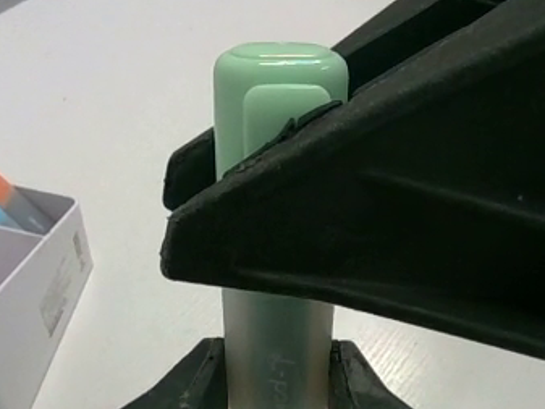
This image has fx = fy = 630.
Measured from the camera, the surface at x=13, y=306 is 345 millimetres away.
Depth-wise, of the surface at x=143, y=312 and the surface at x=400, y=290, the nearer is the surface at x=400, y=290.
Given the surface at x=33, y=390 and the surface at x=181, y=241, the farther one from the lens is the surface at x=33, y=390.
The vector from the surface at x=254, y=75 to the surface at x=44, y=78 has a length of 528 millimetres.
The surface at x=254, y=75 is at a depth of 104 millimetres.
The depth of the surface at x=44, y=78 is 585 millimetres.
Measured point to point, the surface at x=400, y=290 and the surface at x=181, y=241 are 39 millimetres apart.
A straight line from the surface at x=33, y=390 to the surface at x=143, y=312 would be 89 millimetres long.
